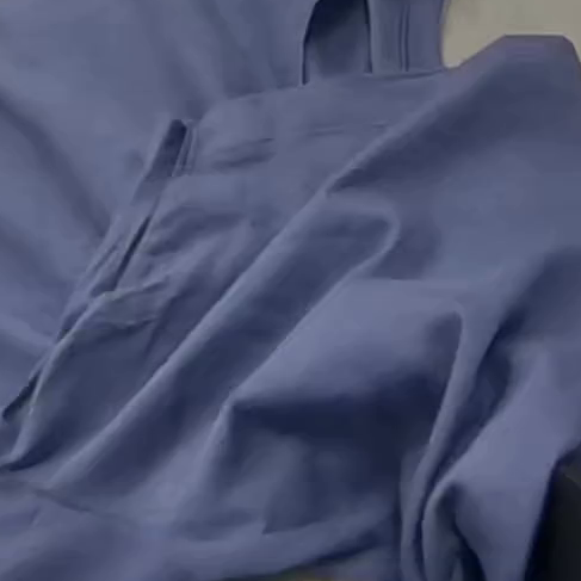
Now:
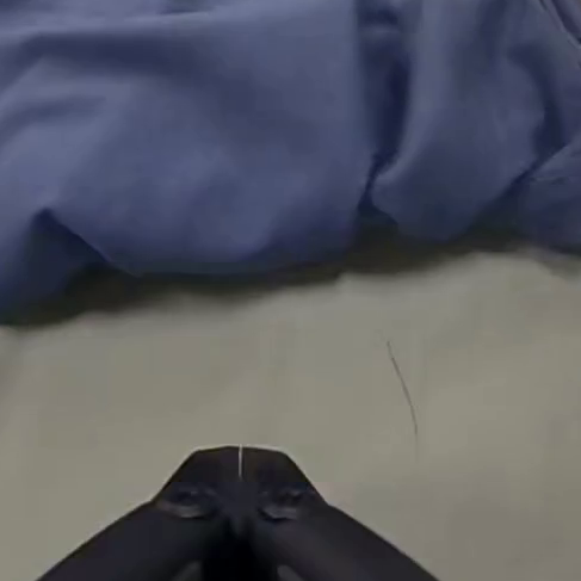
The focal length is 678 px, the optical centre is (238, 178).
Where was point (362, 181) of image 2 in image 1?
moved
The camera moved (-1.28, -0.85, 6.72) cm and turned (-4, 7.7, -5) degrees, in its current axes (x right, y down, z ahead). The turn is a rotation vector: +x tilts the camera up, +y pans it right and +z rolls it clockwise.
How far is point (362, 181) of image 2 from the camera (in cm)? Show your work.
In image 1: it moved, so can't triangulate
Depth by eye ≈ 15.3 cm
